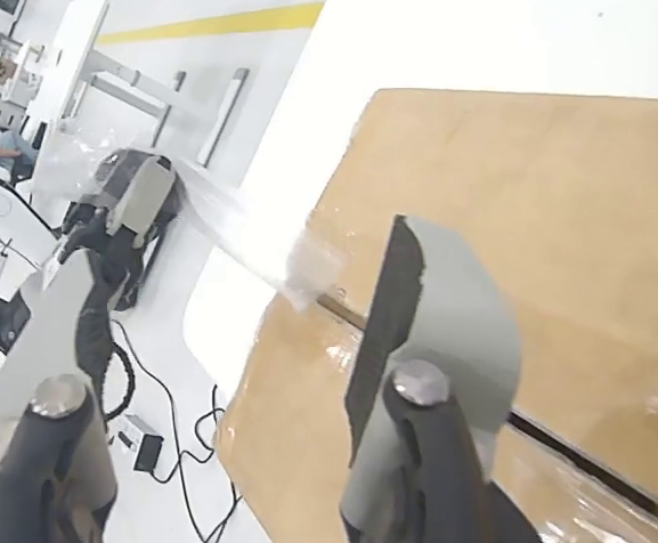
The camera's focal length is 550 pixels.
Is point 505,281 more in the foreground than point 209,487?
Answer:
Yes
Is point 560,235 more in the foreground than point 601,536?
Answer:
No
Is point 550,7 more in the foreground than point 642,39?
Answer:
No
